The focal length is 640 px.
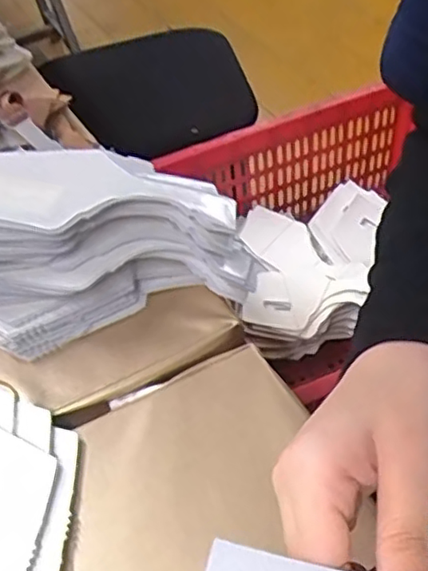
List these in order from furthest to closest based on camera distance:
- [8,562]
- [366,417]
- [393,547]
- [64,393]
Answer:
[64,393], [8,562], [366,417], [393,547]

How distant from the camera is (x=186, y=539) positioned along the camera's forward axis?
0.321 meters

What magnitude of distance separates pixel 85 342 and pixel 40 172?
11.5cm

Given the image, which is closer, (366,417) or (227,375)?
(366,417)

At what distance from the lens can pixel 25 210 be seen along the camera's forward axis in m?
0.396

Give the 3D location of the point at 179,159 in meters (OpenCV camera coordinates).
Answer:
(-0.044, -0.159, 0.854)

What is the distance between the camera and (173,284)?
44.6 centimetres

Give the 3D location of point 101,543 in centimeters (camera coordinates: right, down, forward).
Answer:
(-5.9, 13.5, 32.4)

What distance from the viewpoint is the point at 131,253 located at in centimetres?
41.9

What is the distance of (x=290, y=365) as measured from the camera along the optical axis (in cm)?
81.3

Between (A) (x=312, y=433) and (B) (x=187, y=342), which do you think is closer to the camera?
(A) (x=312, y=433)

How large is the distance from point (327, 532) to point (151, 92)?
1.450 metres

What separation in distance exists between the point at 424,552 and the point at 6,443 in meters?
0.239

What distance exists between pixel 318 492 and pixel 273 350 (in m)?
0.563

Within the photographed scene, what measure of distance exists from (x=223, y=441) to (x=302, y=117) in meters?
0.630

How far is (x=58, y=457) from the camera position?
0.356 m

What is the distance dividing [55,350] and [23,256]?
0.064 m

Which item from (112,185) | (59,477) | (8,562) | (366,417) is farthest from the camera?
(112,185)

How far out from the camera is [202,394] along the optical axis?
1.269 ft

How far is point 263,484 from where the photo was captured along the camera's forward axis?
0.339 meters

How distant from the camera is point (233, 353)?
409 millimetres

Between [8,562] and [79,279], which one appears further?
[79,279]

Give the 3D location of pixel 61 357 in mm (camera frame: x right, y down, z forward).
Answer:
(-99, 47, 413)
